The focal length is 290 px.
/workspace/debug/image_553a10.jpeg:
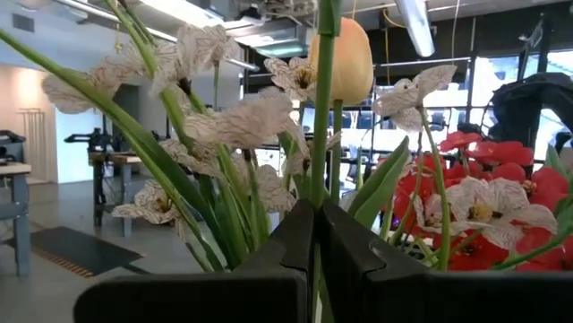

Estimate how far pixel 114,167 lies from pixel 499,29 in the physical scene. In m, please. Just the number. 4.83
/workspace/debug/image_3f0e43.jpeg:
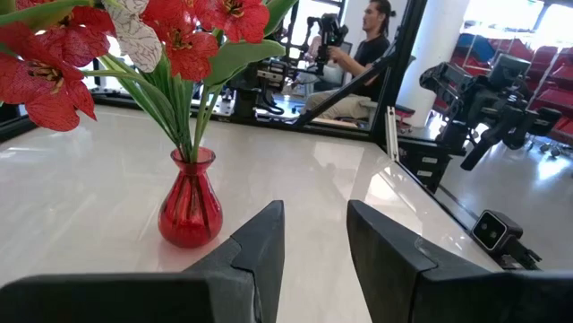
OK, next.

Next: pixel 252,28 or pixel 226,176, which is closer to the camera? pixel 252,28
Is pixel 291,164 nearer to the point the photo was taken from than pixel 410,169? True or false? true
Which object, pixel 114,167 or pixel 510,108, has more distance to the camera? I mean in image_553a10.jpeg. pixel 114,167
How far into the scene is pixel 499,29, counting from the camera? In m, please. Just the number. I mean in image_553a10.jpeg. 3.42
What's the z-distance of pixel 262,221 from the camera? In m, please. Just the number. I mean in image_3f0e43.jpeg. 0.09
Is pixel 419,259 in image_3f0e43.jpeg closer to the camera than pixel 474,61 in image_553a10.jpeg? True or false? true
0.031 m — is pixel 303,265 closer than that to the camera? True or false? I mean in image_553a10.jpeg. false
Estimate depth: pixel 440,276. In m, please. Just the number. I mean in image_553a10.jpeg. 0.04
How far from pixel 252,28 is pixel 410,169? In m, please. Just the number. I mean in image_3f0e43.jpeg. 0.81
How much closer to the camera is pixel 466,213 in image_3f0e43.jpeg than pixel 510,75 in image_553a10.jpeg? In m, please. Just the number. 0.95
